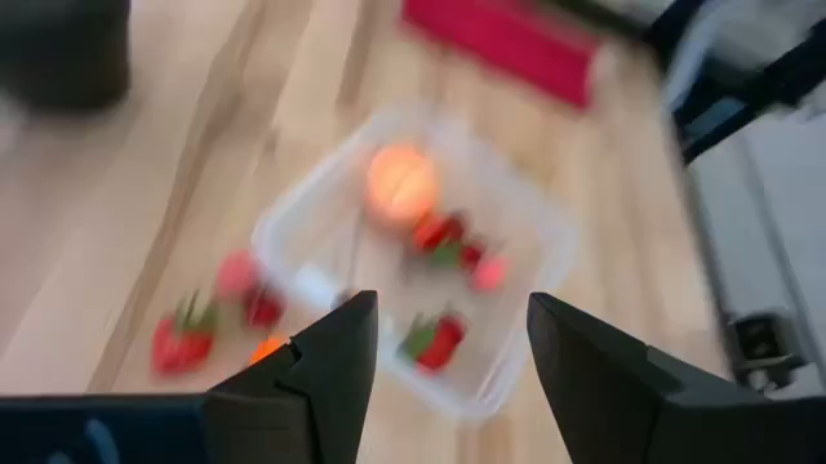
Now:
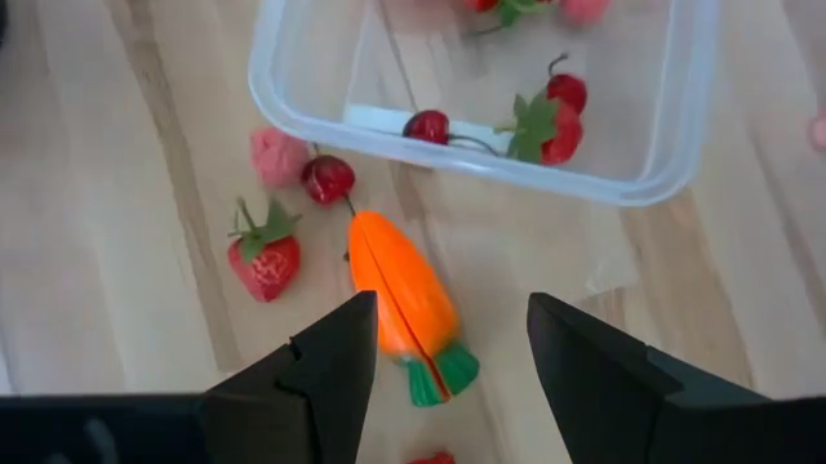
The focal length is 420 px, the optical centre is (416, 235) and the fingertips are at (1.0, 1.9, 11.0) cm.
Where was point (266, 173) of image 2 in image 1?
[223, 284]
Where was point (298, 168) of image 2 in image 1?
[247, 291]
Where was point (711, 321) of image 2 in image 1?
out of view
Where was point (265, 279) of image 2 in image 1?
[172, 355]
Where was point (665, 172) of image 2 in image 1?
[486, 400]
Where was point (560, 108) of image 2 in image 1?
[440, 334]
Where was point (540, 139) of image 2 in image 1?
[419, 348]
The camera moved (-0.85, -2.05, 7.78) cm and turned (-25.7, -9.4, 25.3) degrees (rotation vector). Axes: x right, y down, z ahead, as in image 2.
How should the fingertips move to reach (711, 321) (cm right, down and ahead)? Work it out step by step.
Match in image 1: out of view, so can't triangulate
Estimated depth ≈ 23.2 cm
Right of the camera ≈ 16.5 cm
Down from the camera ≈ 4.8 cm
From the fingertips = (right, down, depth) − fingertips = (16.5, 4.8, 23.2) − (1.0, 1.9, 11.0) = (15.5, 2.9, 12.2) cm
Between the fingers? no
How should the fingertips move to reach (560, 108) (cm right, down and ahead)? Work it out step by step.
Match in image 1: (440, 334)
Lens distortion: small
Corrected for the turn = (440, 334) rotated by (25.7, 9.4, -25.3) degrees = (509, 112)
Shift in x = 509 − 560 = -51 px
Pixels from centre = 509 − 416 = 93 px
Depth = (focal length × move right − pixels from centre × move ahead) ÷ shift = (420 × (-0.85) − 93 × 7.78) ÷ (-51) = (-357 − 723.54) ÷ (-51) = -1080.54 ÷ (-51) = 21.2 cm
Right of the camera = (x − centre x) × depth ÷ focal length = (560 − 416) × 21.2 ÷ 420 = 7.3 cm
Down from the camera = (y − centre y) × depth ÷ focal length = (108 − 235) × 21.2 ÷ 420 = -6.4 cm
From the fingertips = (right, down, depth) − fingertips = (7.3, -6.4, 21.2) − (1.0, 1.9, 11.0) = (6.3, -8.3, 10.2) cm
Between the fingers? no
